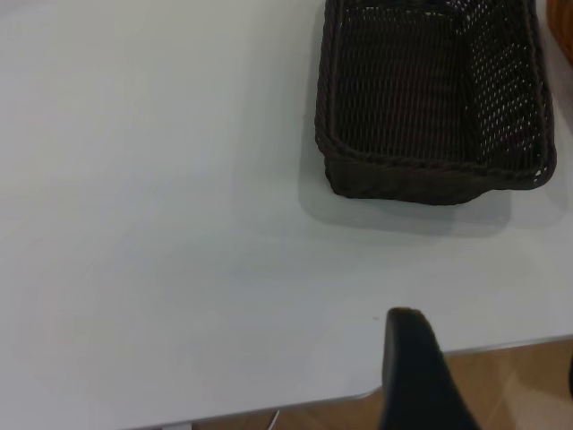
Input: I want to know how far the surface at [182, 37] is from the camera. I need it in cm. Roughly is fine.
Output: 61
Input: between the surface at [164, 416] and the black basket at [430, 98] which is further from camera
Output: black basket at [430, 98]
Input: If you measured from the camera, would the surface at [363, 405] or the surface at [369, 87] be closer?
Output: surface at [363, 405]
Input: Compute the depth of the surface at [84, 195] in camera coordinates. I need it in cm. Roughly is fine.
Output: 52
